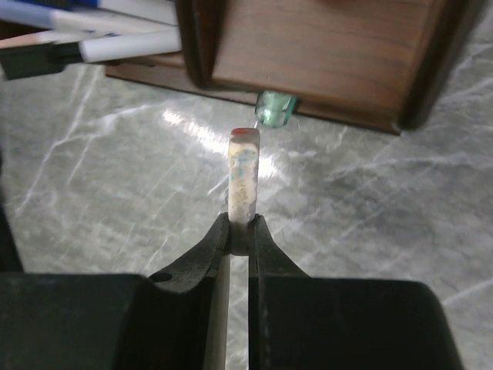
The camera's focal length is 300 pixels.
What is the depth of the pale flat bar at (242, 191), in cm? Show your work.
True span ≈ 1.1 cm
Edge pixels: (228, 191), (256, 191)
Apparent span = 256 - 228 = 28 px
Distance from the camera = focal length · true span / apparent span = 300 · 1.1 / 28 = 11.8 cm
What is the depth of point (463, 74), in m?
0.161
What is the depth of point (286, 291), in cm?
3.3
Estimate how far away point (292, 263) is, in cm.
8.7
